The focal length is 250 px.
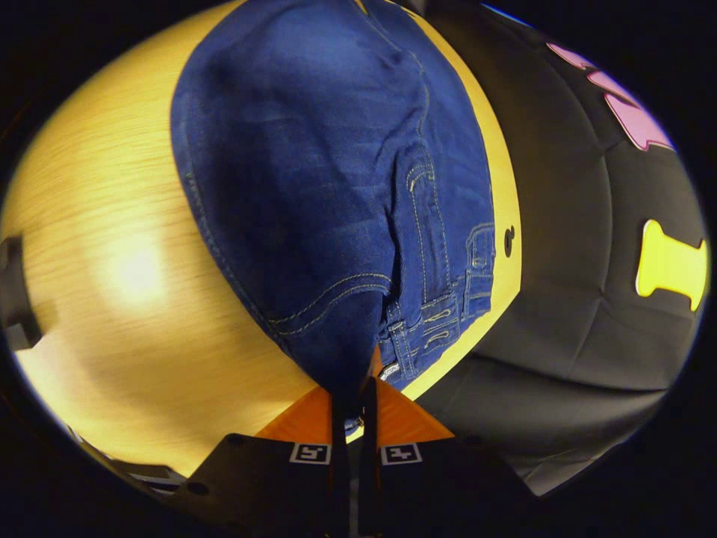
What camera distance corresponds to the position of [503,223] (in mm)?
368

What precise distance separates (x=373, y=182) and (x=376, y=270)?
0.071 meters

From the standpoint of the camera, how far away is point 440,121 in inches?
8.19

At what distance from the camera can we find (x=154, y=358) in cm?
8.6

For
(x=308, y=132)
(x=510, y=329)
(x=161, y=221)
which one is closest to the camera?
(x=161, y=221)

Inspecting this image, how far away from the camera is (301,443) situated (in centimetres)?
6.3

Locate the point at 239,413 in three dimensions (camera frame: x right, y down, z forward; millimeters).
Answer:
(-79, 110, 117)

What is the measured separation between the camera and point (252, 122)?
0.101 metres

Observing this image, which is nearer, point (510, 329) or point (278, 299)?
point (278, 299)

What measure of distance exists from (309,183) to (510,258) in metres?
0.455

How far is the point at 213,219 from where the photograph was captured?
0.101 m

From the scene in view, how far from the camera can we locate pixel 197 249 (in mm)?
102

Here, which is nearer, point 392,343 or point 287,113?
point 287,113

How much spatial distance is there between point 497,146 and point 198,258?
501 millimetres

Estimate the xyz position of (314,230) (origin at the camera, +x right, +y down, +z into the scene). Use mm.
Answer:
(-25, -25, 133)

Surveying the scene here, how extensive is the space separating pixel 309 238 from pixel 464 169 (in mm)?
231

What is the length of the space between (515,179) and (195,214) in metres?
0.584

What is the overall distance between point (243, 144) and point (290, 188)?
0.134 ft

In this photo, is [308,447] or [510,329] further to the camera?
[510,329]

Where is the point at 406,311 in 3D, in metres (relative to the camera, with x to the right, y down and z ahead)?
(0.039, 0.039, 0.186)

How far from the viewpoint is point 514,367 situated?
1.694ft

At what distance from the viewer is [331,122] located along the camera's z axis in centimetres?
13.4

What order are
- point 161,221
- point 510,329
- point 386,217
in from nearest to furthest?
point 161,221
point 386,217
point 510,329
